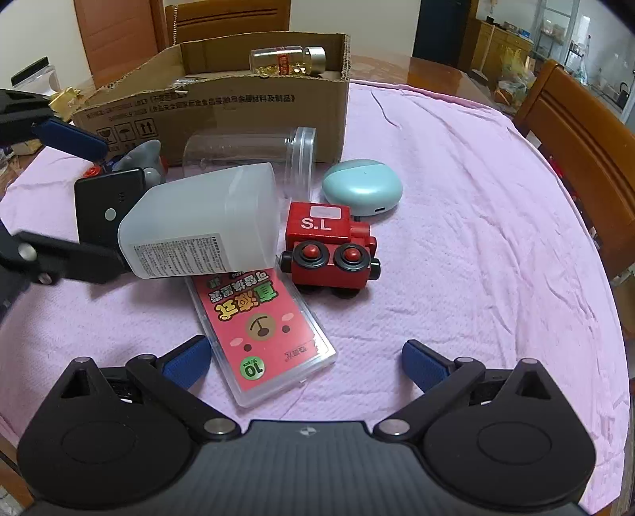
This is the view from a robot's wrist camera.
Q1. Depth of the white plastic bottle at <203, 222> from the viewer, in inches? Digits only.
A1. 5

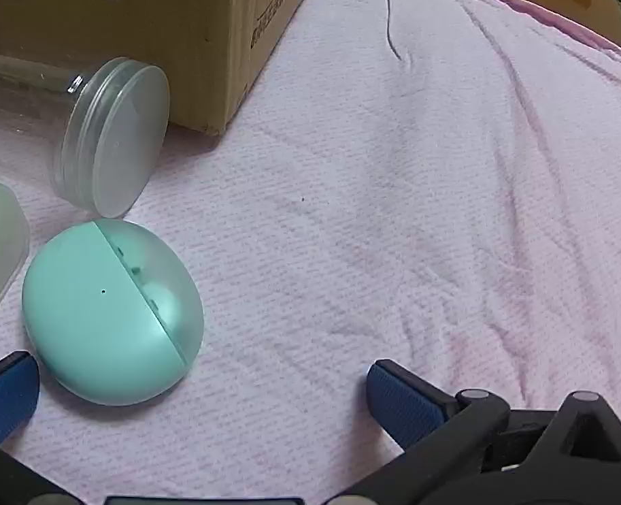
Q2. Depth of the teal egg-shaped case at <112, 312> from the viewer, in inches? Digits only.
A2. 5

